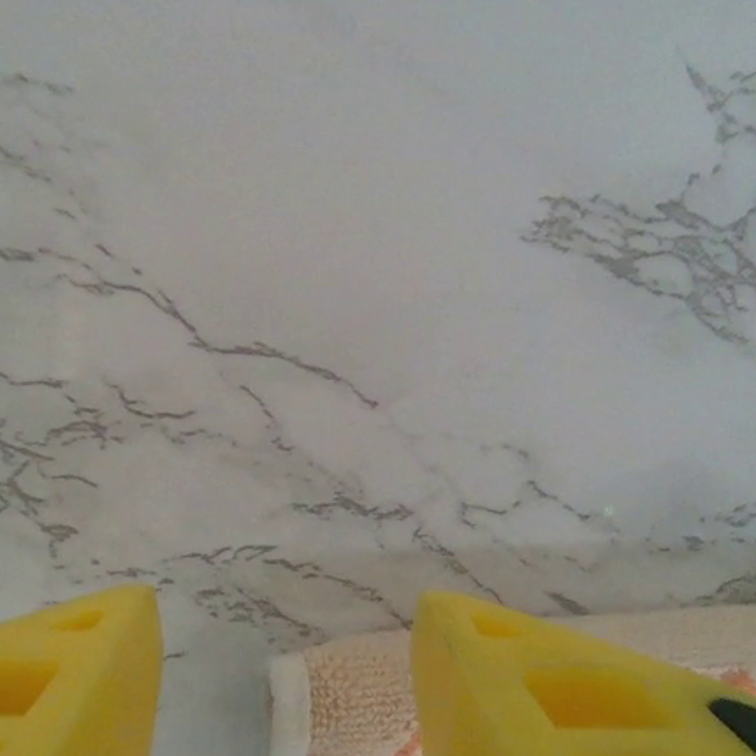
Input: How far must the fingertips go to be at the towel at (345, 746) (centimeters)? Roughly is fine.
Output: 4 cm.
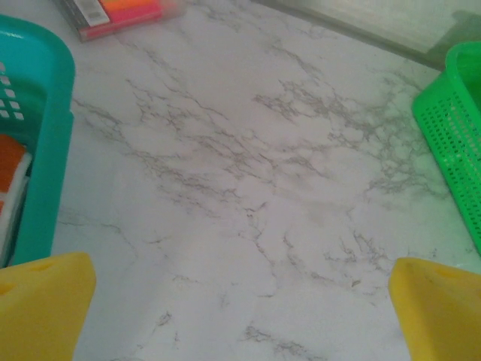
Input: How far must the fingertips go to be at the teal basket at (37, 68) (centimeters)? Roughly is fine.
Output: 22 cm.
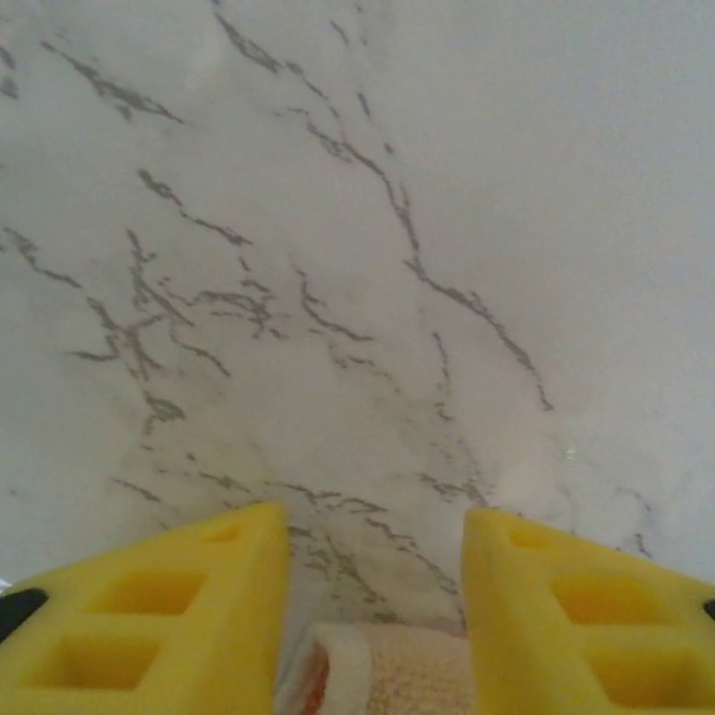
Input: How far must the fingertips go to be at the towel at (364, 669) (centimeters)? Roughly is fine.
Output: 2 cm.
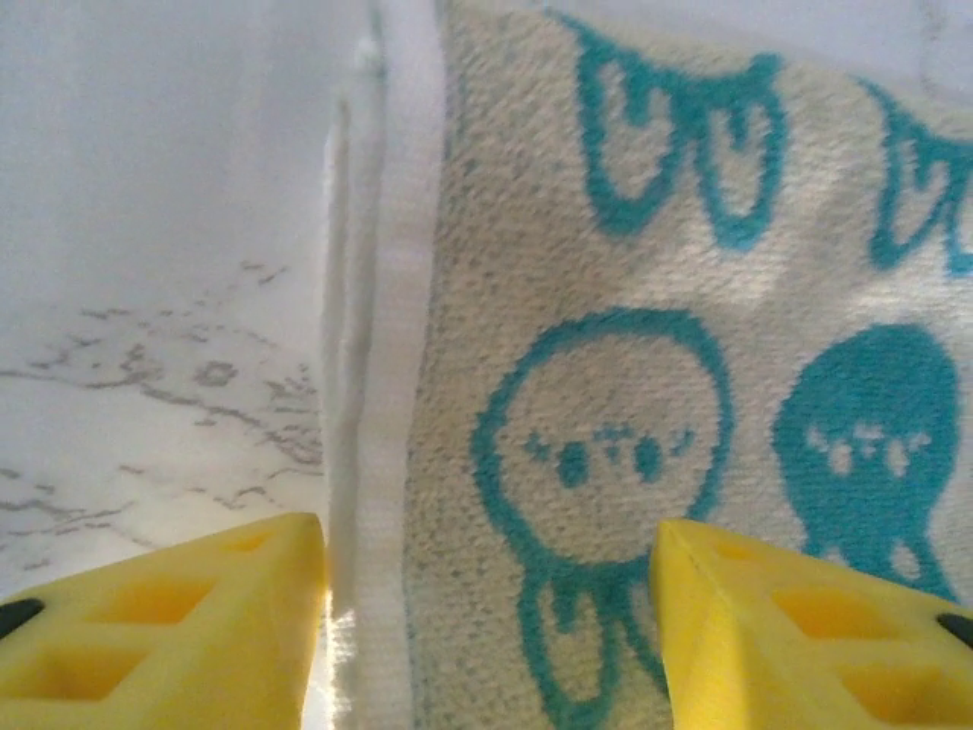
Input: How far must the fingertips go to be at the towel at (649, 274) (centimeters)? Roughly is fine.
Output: 6 cm.
